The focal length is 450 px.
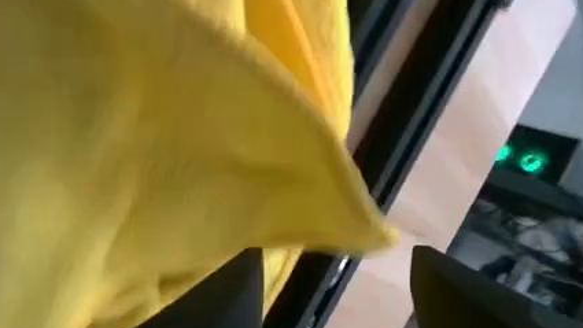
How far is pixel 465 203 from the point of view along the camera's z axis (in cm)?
30.4

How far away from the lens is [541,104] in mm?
2038

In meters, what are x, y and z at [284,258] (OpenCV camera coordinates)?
(-0.003, 0.037, 0.172)

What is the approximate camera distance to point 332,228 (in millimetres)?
156

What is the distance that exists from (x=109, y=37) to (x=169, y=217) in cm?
5.9

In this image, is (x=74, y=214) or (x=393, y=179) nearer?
(x=74, y=214)

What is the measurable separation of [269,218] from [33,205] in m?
0.072

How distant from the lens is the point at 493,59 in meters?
0.266

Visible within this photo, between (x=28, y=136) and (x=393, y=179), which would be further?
(x=393, y=179)

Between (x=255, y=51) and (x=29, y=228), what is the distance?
0.083 metres

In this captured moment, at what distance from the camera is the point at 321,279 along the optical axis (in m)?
0.194

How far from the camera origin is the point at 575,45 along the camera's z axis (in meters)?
2.086

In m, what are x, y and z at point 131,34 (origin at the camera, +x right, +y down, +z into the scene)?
(-0.045, -0.036, 0.127)

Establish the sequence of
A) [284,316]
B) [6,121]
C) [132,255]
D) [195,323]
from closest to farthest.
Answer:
[195,323] → [6,121] → [132,255] → [284,316]

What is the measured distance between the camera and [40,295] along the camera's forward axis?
0.135 m

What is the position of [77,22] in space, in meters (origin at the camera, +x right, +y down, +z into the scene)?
(-0.058, -0.038, 0.123)

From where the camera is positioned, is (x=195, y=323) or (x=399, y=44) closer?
(x=195, y=323)

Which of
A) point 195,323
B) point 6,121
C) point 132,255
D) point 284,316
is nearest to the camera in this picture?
point 195,323

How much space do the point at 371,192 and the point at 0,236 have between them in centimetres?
14.4

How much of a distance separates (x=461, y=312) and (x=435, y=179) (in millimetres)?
196

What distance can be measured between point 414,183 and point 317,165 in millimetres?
123

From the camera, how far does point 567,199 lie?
1067 mm

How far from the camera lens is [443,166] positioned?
10.58 inches
